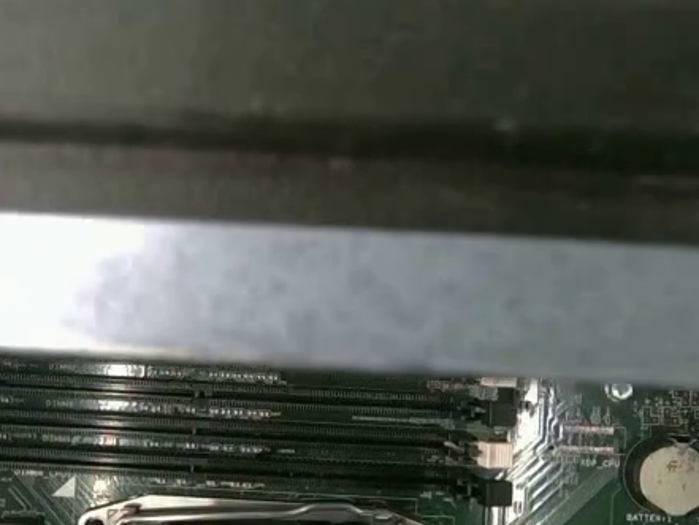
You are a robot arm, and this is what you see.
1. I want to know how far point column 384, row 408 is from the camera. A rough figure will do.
0.17 m
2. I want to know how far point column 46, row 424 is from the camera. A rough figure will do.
0.17 m
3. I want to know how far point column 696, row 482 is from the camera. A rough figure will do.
0.18 m
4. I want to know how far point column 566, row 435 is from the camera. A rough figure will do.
0.18 m
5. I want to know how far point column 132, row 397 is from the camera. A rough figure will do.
0.17 m
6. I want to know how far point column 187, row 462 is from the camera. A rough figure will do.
0.17 m
